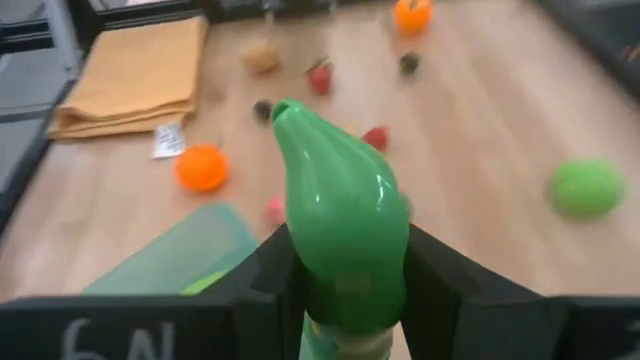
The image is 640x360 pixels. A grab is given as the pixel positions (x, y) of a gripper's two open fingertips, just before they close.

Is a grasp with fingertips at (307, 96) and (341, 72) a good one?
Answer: Yes

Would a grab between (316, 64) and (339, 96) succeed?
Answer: Yes

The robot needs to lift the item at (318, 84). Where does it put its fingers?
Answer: [[300, 85], [339, 80]]

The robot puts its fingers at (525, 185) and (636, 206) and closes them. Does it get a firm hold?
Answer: Yes

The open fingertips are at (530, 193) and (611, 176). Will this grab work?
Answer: Yes

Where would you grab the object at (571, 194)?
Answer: [[540, 168], [621, 221]]

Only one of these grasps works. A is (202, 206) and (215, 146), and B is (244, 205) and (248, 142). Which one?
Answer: A

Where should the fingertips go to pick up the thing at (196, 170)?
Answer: [[174, 192], [235, 157]]

